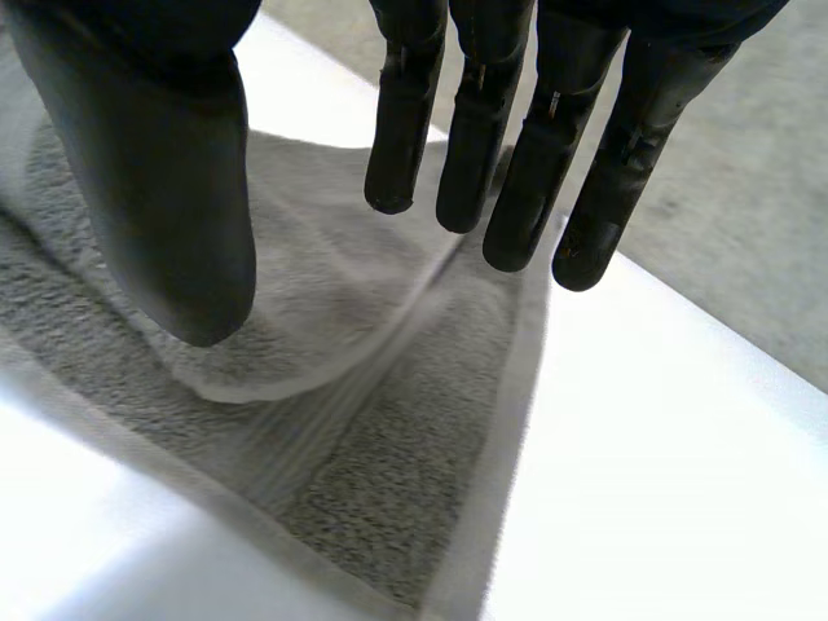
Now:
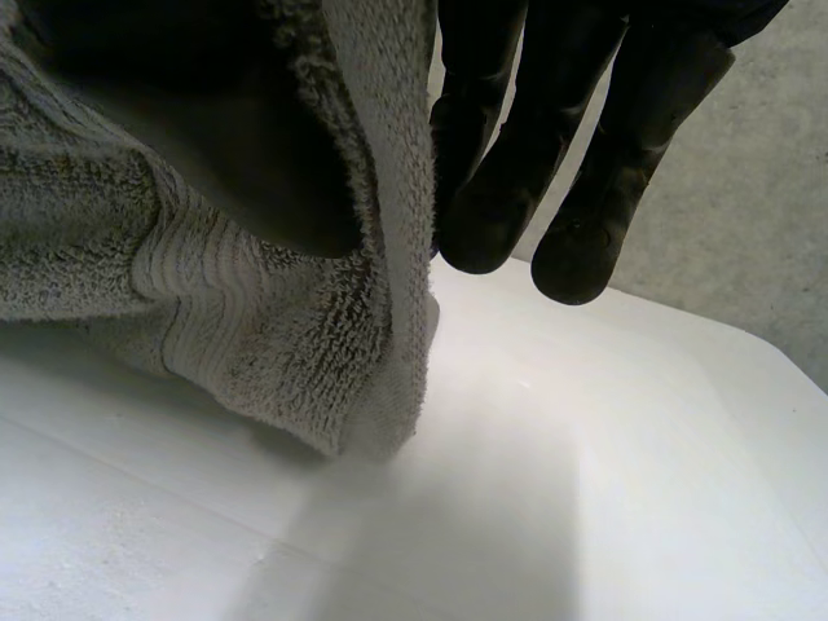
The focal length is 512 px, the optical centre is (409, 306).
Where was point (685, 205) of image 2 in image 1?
out of view
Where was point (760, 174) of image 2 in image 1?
out of view
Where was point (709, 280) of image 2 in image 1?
out of view
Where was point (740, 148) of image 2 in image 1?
out of view
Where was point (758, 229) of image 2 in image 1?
out of view
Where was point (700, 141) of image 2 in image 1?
out of view
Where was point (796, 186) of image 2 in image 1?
out of view
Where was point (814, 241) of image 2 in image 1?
out of view
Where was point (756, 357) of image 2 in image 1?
out of view
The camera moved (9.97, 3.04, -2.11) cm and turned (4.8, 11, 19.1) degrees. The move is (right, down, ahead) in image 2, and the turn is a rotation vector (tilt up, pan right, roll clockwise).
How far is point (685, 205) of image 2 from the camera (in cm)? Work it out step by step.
In image 1: out of view, so can't triangulate
Depth ~ 59.6 cm
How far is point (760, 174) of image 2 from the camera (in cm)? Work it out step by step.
In image 1: out of view, so can't triangulate
Depth ~ 56.6 cm
